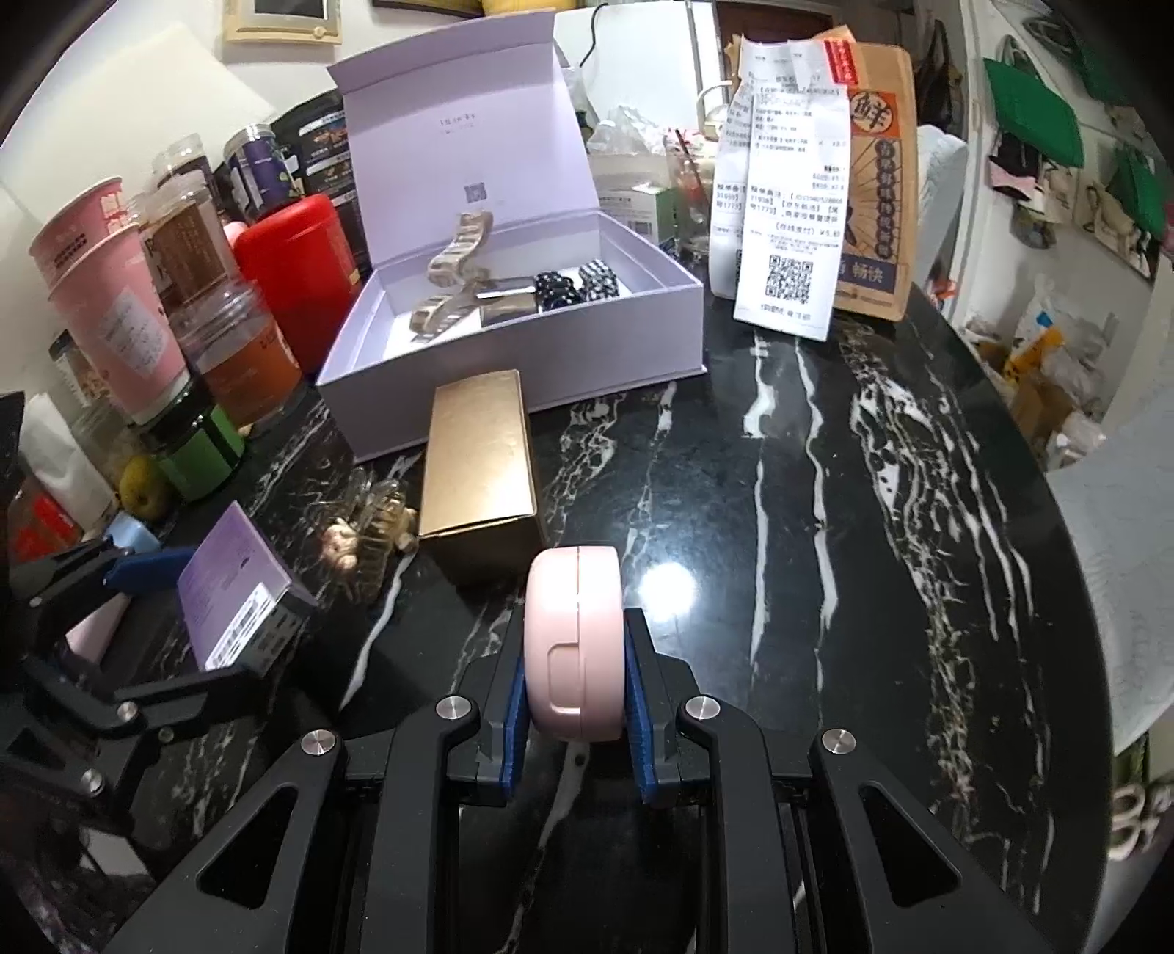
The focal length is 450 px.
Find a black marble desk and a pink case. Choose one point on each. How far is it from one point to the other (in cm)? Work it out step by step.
Black marble desk: pixel (844, 588), depth ≈ 15.9 cm
Pink case: pixel (574, 639), depth ≈ 8.8 cm
Gap across the image ≈ 11.0 cm
Depth gap = 15.9 - 8.8 = 7.1 cm
Distance = √(gap across the image² + depth gap²) = √(11.0² + 7.1²) = 13.1 cm
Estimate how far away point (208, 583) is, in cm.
13.2
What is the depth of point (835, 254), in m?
0.234
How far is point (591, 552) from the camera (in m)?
0.103
